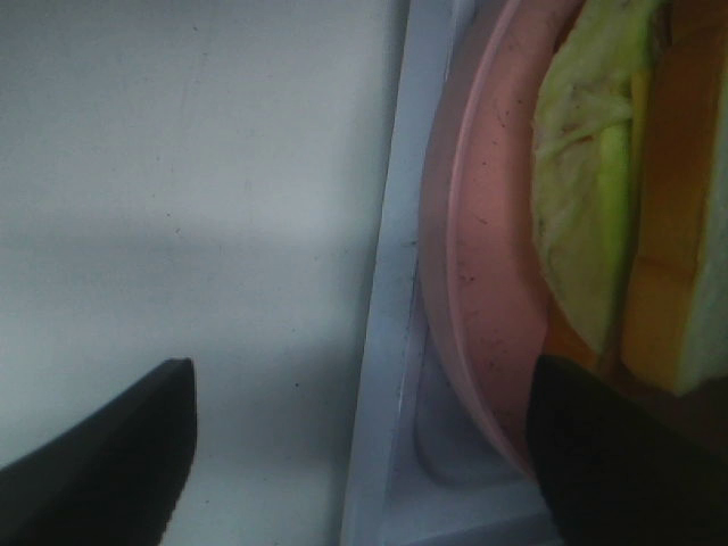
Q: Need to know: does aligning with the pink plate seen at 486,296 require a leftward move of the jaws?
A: No
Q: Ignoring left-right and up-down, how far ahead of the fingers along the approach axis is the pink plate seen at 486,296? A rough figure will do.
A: 7 cm
